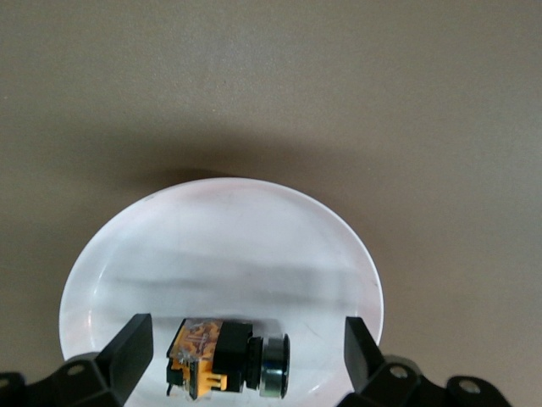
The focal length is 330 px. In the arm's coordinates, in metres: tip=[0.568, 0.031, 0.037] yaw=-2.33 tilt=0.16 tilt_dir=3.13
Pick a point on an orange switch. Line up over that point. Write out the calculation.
Orange switch: pixel (222, 354)
Where the gripper would land: (247, 286)
Error right in the picture ~ -0.016 m
Error up in the picture ~ -0.025 m
Picture right, in the arm's axes = (cos(yaw), sin(yaw)) = (cos(-2.33), sin(-2.33)) = (-0.688, -0.725)
Picture up, in the arm's axes = (-sin(yaw), cos(yaw)) = (0.725, -0.688)
Move = error right * picture right + error up * picture up = -0.016 * (-0.688, -0.725) + (-0.025) * (0.725, -0.688) = (-0.007, 0.029) m
Target = tip + move = (0.568, 0.031) + (-0.007, 0.029) = (0.561, 0.060) m
Distance to move = sqrt((-0.007)**2 + 0.029**2) = 0.030 m
Lined up before moving (within 0.02 m)? 0.030 >= 0.02, so no
